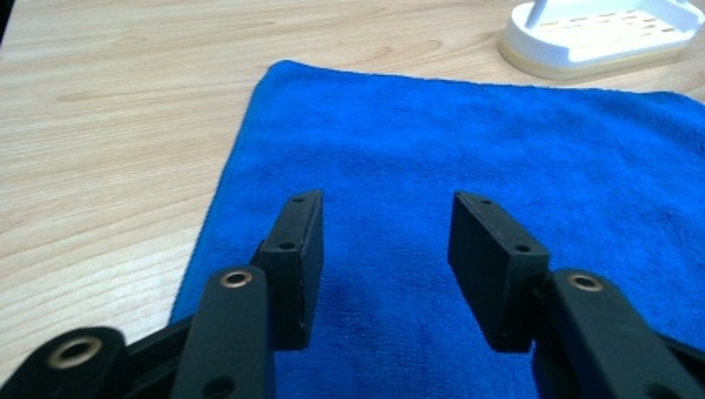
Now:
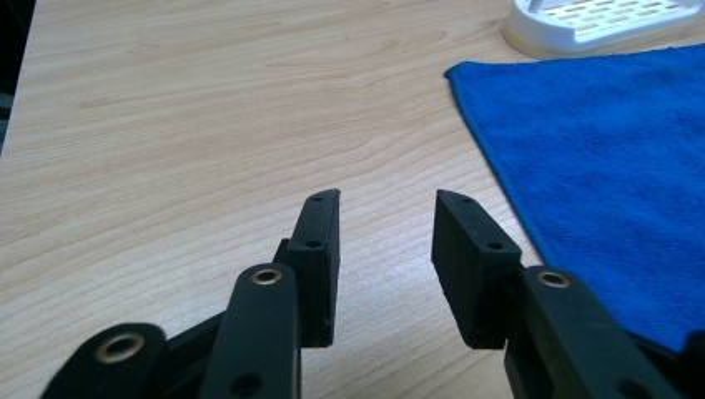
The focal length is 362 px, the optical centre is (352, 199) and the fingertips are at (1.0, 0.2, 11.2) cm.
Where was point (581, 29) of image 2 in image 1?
[576, 48]
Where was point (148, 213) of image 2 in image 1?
[122, 218]
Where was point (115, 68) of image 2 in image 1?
[98, 61]
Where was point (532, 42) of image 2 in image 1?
[527, 58]
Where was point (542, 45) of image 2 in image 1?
[537, 62]
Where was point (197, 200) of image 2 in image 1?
[174, 206]
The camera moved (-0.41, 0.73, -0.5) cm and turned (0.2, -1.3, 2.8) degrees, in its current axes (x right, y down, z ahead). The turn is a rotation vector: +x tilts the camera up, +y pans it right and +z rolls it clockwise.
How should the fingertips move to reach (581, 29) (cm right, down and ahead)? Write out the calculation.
Match in image 1: (576, 48)
Lens distortion: small
Corrected for the turn = (576, 48) rotated by (-0.2, 1.3, -2.8) degrees = (579, 36)
Parallax in y = 36 − 29 = 7 px, too small to triangulate
Estimated depth ≈ 26.7 cm
Right of the camera ≈ 17.0 cm
Down from the camera ≈ -12.8 cm
From the fingertips = (right, down, depth) − fingertips = (17.0, -12.8, 26.7) − (1.0, 0.2, 11.2) = (16.0, -13.0, 15.5) cm
Would closing now pinch that exact spot? no
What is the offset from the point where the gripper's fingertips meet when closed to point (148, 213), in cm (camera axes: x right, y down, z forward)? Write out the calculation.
Match in image 1: (122, 218)
Lens distortion: small
Corrected for the turn = (122, 218) rotated by (-0.2, 1.3, -2.8) degrees = (135, 230)
Parallax in y = 230 − 213 = 17 px
Pixels from centre = 230 − 199 = 31 px
Depth = (focal length × move down − pixels from centre × move ahead) / parallax = (362 × 0.73 − 31 × (-0.5)) / 17 = (264.26 − (-15.5)) / 17 = 279.76 / 17 = 16.5 cm
Right of the camera = (x − centre x) × depth / focal length = (148 − 352) × 16.5 / 362 = -9.3 cm
Down from the camera = (y − centre y) × depth / focal length = (213 − 199) × 16.5 / 362 = 0.6 cm
From the fingertips = (right, down, depth) − fingertips = (-9.3, 0.6, 16.5) − (1.0, 0.2, 11.2) = (-10.3, 0.4, 5.3) cm
Would closing now pinch that exact spot? no
